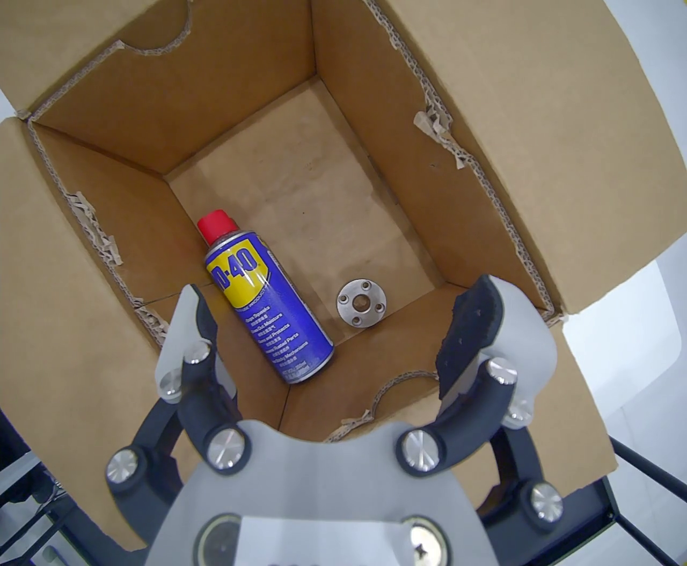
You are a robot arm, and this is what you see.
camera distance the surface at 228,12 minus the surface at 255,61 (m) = -0.055
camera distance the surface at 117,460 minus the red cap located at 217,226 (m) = -0.192
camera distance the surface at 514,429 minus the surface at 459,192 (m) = -0.102
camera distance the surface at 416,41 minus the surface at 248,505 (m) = 0.087
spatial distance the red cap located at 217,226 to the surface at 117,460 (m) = 0.223
